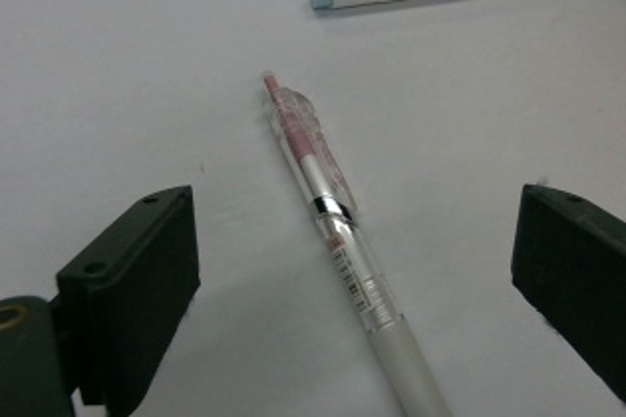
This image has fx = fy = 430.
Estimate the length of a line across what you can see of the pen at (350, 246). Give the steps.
Real size ≈ 1.1 cm
Edge pixels: (331, 255), (364, 240)
Apparent size = √((364 - 331)² + (255 - 240)²) = 36 px
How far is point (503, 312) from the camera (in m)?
0.133
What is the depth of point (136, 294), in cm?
6.8
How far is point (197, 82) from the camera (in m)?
0.161
